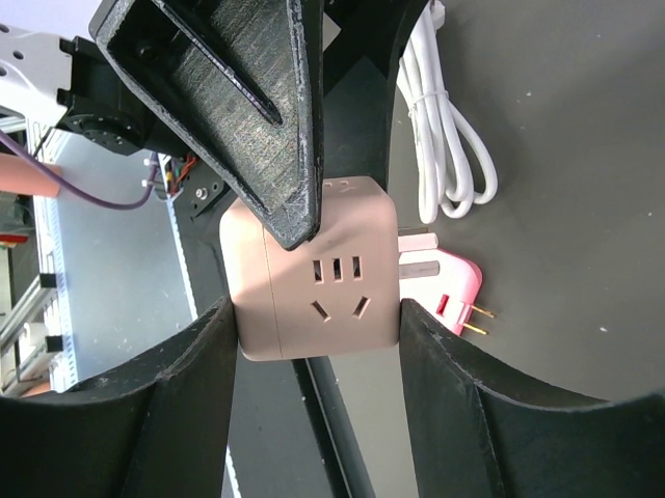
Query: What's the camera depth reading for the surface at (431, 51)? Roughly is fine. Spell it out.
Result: two hundred sixty-three millimetres
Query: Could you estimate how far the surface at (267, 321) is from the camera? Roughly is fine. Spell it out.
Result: one hundred thirty-one millimetres
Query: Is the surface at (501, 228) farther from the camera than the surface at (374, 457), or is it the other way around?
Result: the surface at (374, 457)
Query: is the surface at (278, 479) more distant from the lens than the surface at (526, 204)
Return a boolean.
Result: true
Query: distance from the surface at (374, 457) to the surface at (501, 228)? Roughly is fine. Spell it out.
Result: one hundred ninety-four millimetres
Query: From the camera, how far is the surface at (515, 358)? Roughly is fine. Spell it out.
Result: two hundred fifty-one millimetres
